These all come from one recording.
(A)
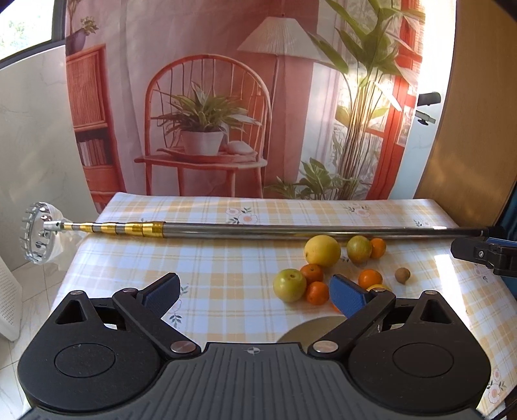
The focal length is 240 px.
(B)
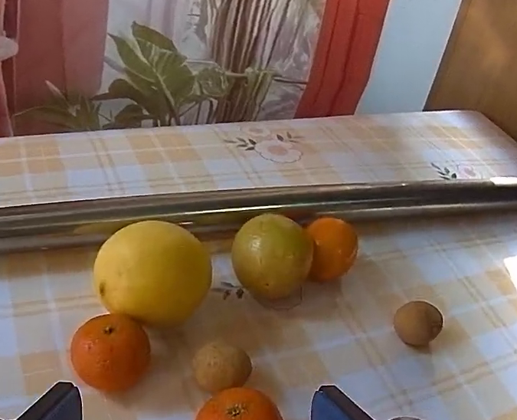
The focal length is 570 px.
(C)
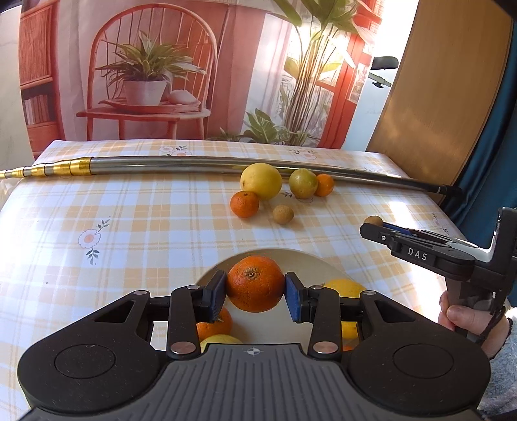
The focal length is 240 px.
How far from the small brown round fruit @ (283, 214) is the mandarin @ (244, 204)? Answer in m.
About 0.053 meters.
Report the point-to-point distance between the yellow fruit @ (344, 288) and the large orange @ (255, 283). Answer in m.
About 0.119 meters.
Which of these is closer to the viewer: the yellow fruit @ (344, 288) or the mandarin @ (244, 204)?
The yellow fruit.
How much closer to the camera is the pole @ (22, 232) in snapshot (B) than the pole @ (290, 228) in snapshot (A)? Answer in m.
0.120 meters.
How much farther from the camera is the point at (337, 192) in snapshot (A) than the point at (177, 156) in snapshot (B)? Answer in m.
0.419 meters.
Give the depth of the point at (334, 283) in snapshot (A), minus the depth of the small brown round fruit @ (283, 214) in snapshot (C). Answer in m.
-0.189 meters.
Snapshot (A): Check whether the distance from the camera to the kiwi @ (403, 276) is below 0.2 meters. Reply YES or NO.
NO.
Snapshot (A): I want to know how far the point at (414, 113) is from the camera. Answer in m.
About 0.649 meters.
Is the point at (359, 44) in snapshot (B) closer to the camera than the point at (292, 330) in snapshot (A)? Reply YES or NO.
NO.
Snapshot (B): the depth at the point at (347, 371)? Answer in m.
About 0.300 meters.
